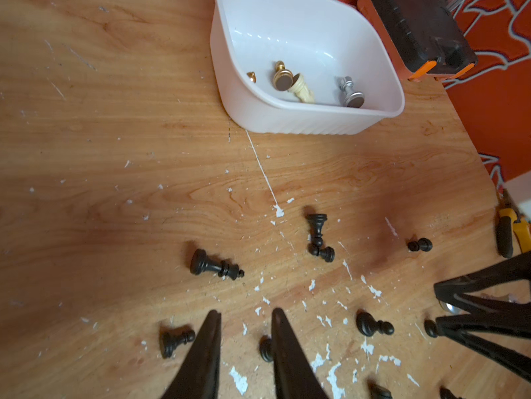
In image terms, the vertical direction the white storage box @ (326, 43) must move to reach the black pawn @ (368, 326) is down.
toward the black pawn, the camera-relative depth direction for the white storage box @ (326, 43): closer
In image coordinates, the black pawn lies on the following side of the gripper: right.
Horizontal direction the white storage box @ (326, 43) must be moved in the image to align with the gripper: left.
